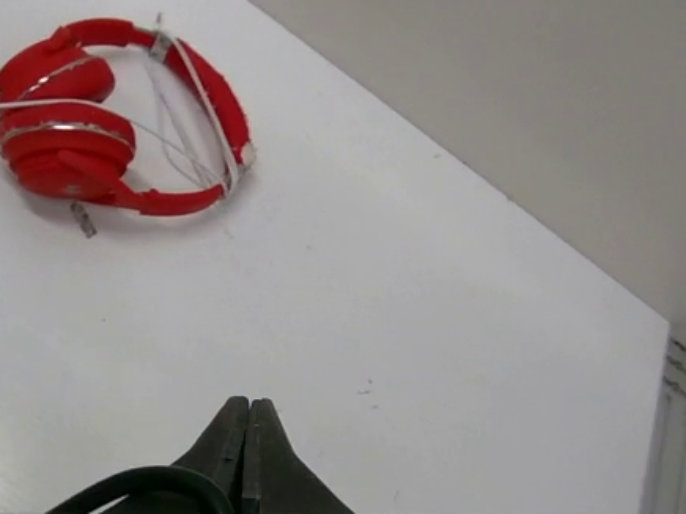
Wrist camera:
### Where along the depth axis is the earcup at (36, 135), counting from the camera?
About 39.9 centimetres

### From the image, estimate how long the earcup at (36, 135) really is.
About 8.9 centimetres

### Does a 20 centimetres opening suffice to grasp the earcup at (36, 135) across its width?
Yes

